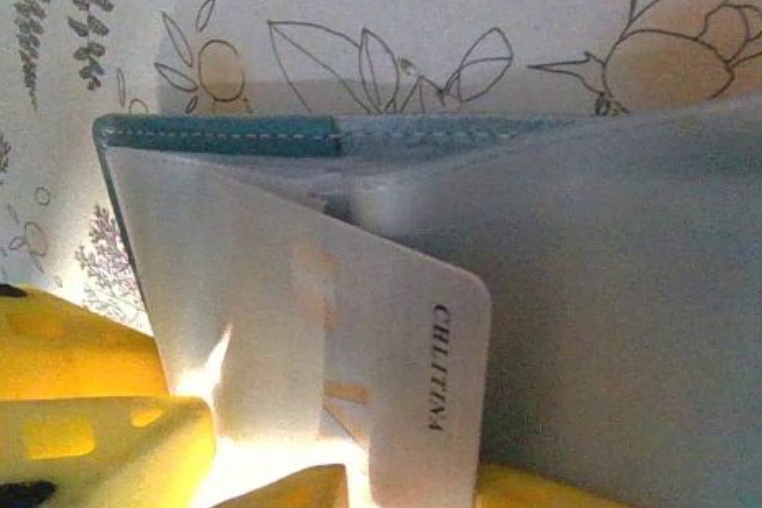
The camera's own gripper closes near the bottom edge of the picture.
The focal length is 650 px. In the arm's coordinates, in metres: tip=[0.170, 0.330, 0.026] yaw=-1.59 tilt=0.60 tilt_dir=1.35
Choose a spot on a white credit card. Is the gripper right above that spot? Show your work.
White credit card: at (402, 350)
Going straight down, the gripper lands at: (404, 495)
Gap right in the image ~ 0.003 m
Gap up in the image ~ 0.025 m
Image right, in the arm's axes = (cos(yaw), sin(yaw)) = (cos(-1.59), sin(-1.59)) = (-0.019, -1.000)
Image up, in the arm's axes = (-sin(yaw), cos(yaw)) = (1.000, -0.019)
Move = gap right * image right + gap up * image up = 0.003 * (-0.019, -1.000) + 0.025 * (1.000, -0.019) = (0.025, -0.003) m
Target = tip + move = (0.170, 0.330) + (0.025, -0.003) = (0.195, 0.327) m
Distance to move = sqrt(0.025**2 + (-0.003)**2) = 0.025 m
Lined up (within 0.02 m)? 0.025 >= 0.02, so no
